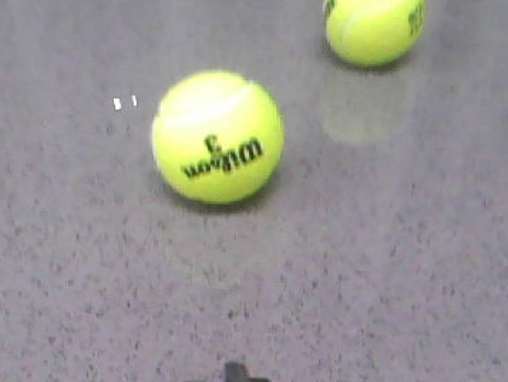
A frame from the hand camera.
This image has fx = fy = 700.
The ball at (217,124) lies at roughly 335 millimeters from the camera.
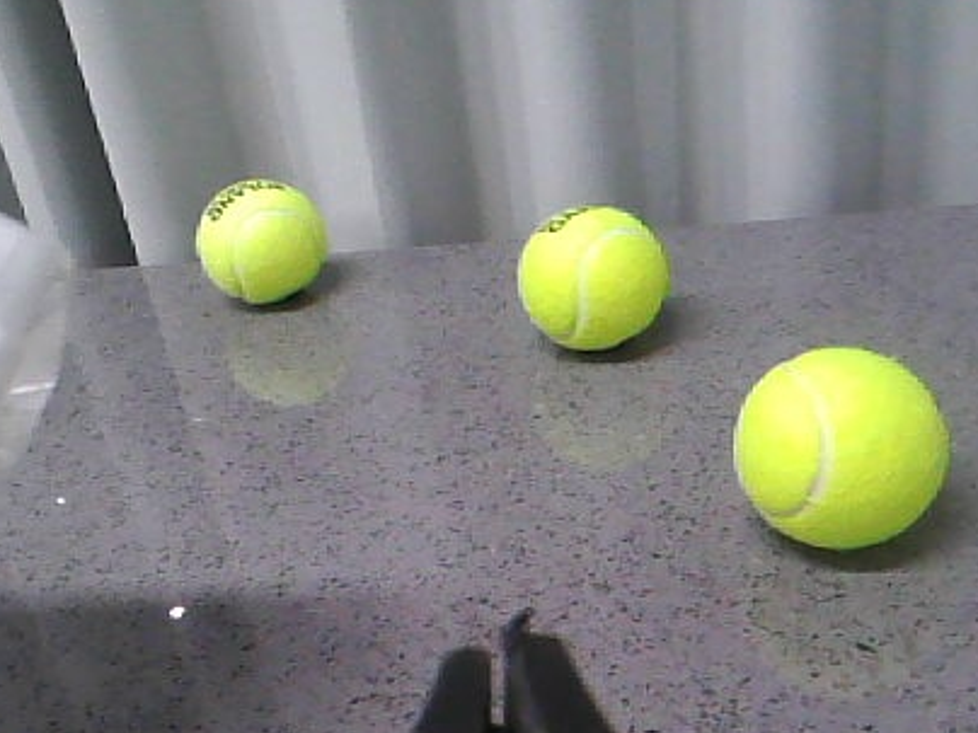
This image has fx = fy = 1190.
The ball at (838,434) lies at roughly 367 millimeters from the camera.
